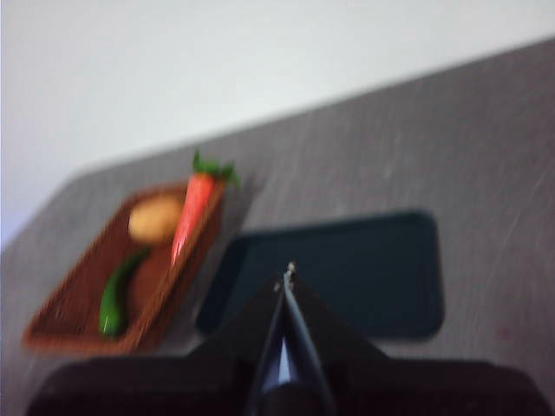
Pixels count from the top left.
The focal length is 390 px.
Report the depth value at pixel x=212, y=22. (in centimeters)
Approximately 68.7 cm.

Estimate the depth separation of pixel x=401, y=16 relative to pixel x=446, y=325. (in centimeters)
Approximately 28.3 cm.

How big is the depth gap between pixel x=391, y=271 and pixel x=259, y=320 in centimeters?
Approximately 30.6 cm.

